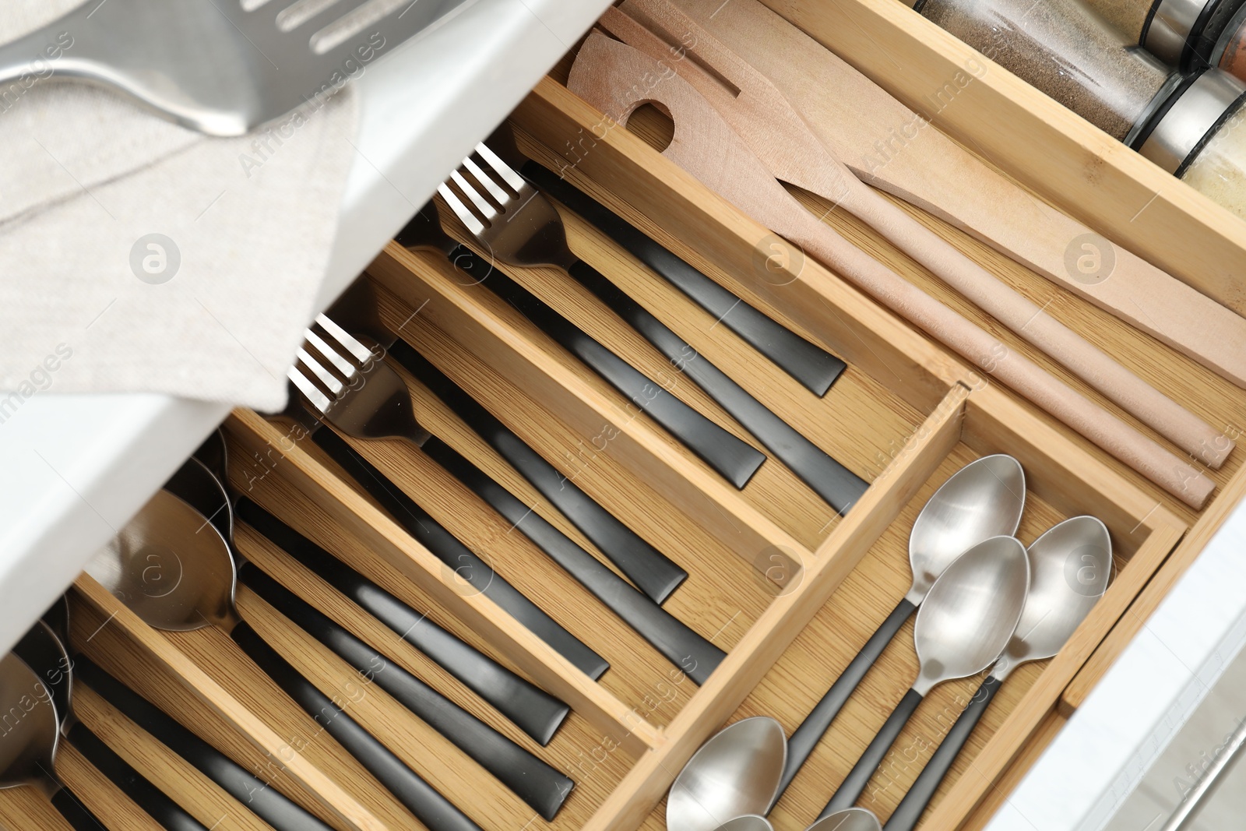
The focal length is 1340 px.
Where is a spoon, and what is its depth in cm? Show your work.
Location: (371, 660)
Edges: (176, 477), (557, 810)
Span in pixels = sqrt((557 - 176)^2 + (810 - 477)^2) = 506 px
Physical span ≈ 18.2 cm
Distance from the camera = focal length * physical span / span in pixels = 1340 * 18.2 / 506 = 48.2 cm
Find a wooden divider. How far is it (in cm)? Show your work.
Location: (728, 242)
Edges: (522, 103), (945, 392)
Span in pixels = sqrt((945 - 522)^2 + (392 - 103)^2) = 512 px
Physical span ≈ 19.0 cm
Distance from the camera = focal length * physical span / span in pixels = 1340 * 19.0 / 512 = 49.7 cm
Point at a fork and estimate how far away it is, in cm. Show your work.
Location: (517, 513)
Edges: (311, 334), (712, 670)
Span in pixels = sqrt((712 - 311)^2 + (670 - 334)^2) = 523 px
Physical span ≈ 19.0 cm
Distance from the camera = focal length * physical span / span in pixels = 1340 * 19.0 / 523 = 48.7 cm
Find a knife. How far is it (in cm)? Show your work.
Location: (699, 288)
Edges: (525, 163), (834, 380)
Span in pixels = sqrt((834 - 525)^2 + (380 - 163)^2) = 378 px
Physical span ≈ 14.4 cm
Distance from the camera = focal length * physical span / span in pixels = 1340 * 14.4 / 378 = 51.0 cm
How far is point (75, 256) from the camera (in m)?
0.35
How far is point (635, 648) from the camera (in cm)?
48.7
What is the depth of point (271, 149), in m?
0.37
